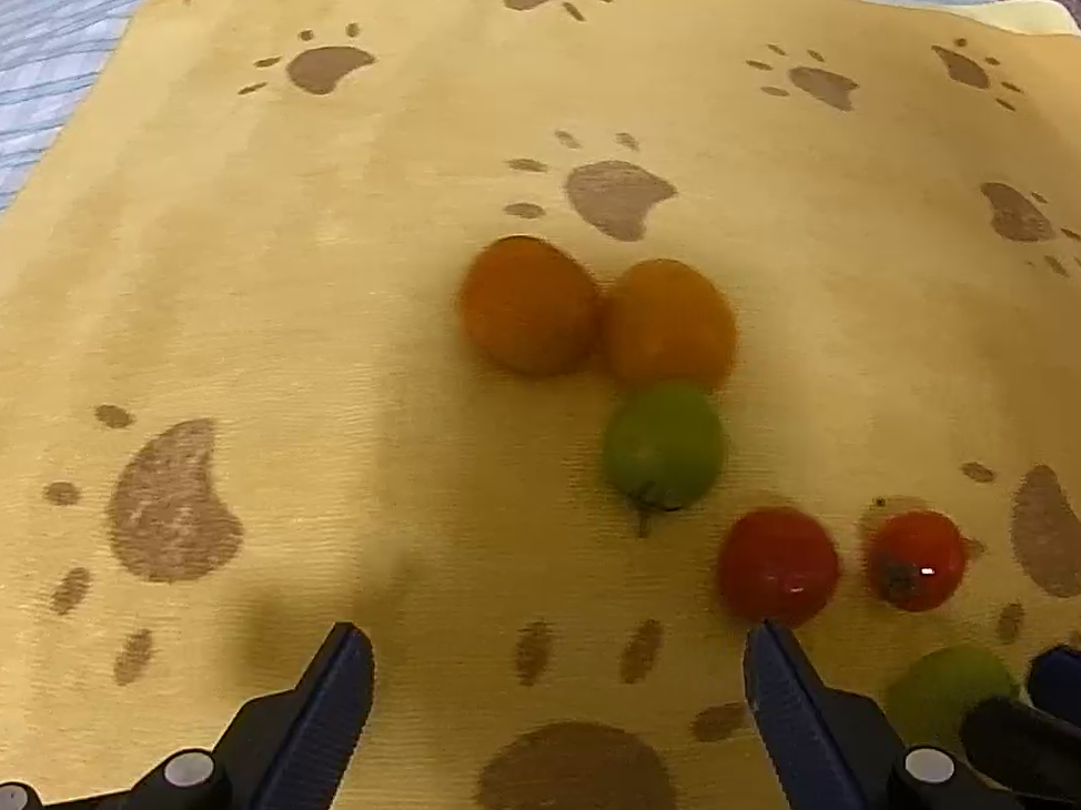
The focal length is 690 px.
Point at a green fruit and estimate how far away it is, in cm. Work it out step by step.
Pixel: (662, 439)
Edges: (602, 468), (721, 428)
Span in pixels = √((721 - 602)² + (468 - 428)²) = 126 px
True span ≈ 2.9 cm
Distance from the camera = focal length × true span / span in pixels = 690 × 2.9 / 126 = 15.9 cm
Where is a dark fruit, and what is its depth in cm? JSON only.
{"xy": [778, 560], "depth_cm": 14.2}
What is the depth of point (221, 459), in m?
0.155
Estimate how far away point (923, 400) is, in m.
0.190
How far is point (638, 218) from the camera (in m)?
0.219
